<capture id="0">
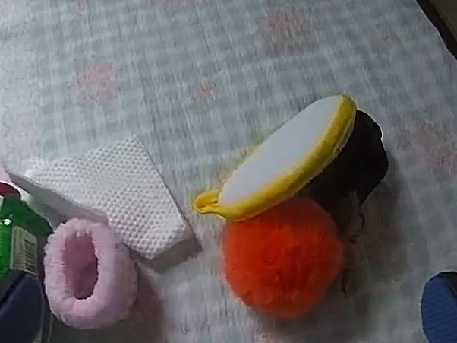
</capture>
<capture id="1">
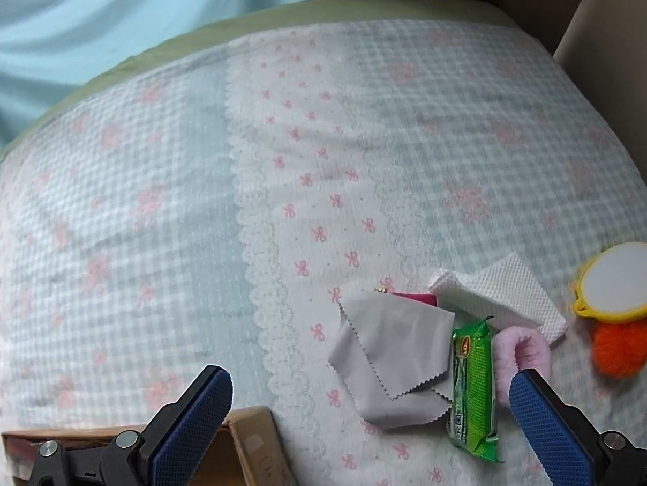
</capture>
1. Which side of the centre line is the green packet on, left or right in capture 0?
left
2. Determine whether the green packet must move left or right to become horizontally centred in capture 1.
left
